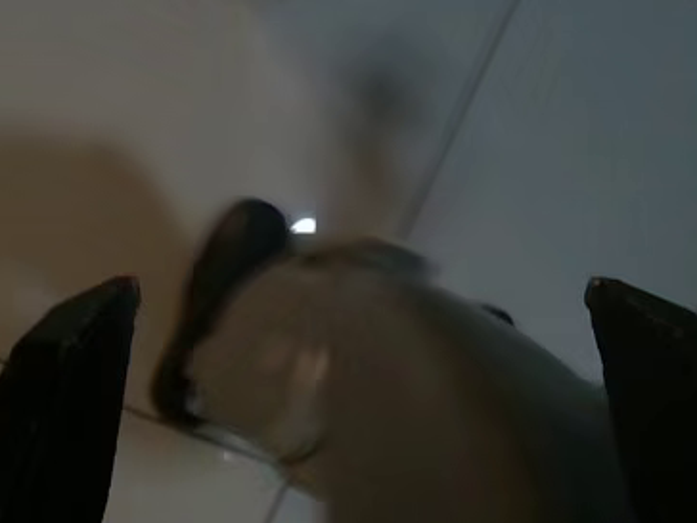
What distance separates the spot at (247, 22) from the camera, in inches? 23.4 in
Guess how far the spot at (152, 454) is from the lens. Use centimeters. 59.9 cm
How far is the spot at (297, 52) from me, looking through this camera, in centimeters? 60.9 cm
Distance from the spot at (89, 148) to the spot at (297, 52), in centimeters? 18.1 cm
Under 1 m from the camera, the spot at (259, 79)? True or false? true
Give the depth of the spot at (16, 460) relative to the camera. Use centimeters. 7.3 cm
